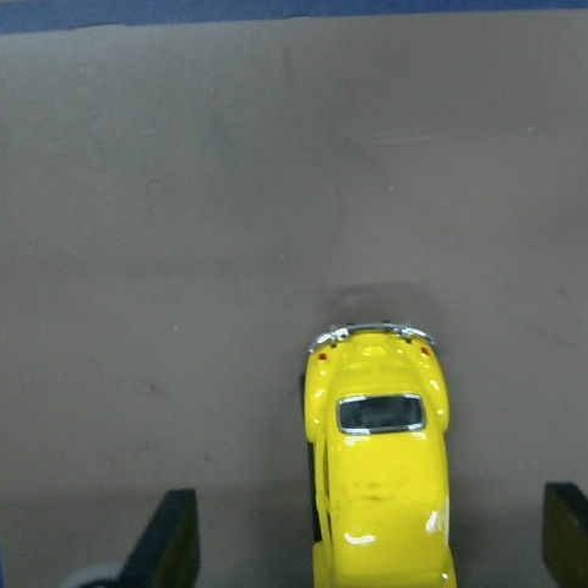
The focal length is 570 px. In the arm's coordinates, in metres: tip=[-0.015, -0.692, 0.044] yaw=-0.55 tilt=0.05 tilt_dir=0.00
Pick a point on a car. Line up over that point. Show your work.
Car: at (377, 491)
Going straight down, the gripper lands at: (365, 494)
Error right in the image ~ 0.003 m
Error up in the image ~ 0.001 m
Image right, in the arm's axes = (cos(yaw), sin(yaw)) = (cos(-0.55), sin(-0.55)) = (0.853, -0.523)
Image up, in the arm's axes = (-sin(yaw), cos(yaw)) = (0.523, 0.853)
Move = error right * image right + error up * image up = 0.003 * (0.853, -0.523) + 0.001 * (0.523, 0.853) = (0.003, -0.001) m
New position = tip + move = (-0.015, -0.692) + (0.003, -0.001) = (-0.012, -0.693) m
Distance to move = sqrt(0.003**2 + (-0.001)**2) = 0.003 m
Lined up before the move (within 0.02 m)? 0.003 < 0.02, so yes
